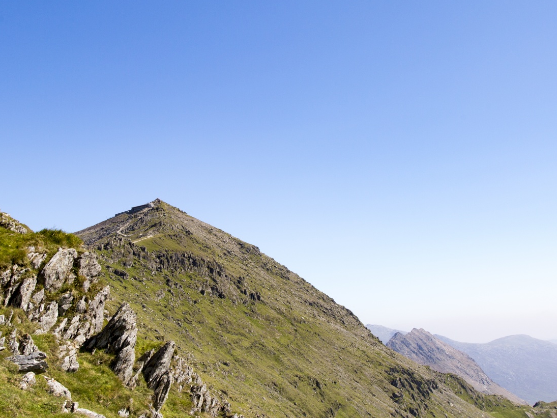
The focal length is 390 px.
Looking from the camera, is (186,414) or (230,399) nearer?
(186,414)

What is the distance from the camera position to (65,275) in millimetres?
29633

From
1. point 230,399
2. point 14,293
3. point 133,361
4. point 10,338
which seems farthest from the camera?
point 230,399

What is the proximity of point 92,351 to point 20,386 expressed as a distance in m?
9.79

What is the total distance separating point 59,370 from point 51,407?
5546 millimetres

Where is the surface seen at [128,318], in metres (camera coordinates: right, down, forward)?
(-12.70, 9.19, 31.14)

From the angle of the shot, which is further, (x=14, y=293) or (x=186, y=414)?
(x=186, y=414)

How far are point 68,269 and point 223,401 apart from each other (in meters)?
25.6

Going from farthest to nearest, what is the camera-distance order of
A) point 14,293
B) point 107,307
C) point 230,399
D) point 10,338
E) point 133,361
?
point 230,399, point 107,307, point 133,361, point 14,293, point 10,338

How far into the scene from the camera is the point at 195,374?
143 feet

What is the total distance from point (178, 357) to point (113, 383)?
43.6ft

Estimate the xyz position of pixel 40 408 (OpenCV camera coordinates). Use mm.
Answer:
(-12205, 10131, 18514)

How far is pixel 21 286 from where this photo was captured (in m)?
25.8

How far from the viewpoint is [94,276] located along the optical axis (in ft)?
106

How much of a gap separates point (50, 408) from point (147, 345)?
1574 centimetres

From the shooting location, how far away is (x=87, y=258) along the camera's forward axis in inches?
1254

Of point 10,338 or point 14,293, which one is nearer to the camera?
point 10,338

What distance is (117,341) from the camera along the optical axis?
29938mm

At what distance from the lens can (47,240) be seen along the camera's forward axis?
30.5 meters

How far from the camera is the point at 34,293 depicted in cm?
2672

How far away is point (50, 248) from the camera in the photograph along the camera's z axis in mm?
29496

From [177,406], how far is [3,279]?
61.7ft

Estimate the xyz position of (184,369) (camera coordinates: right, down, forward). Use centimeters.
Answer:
(-1022, 1698, 3990)
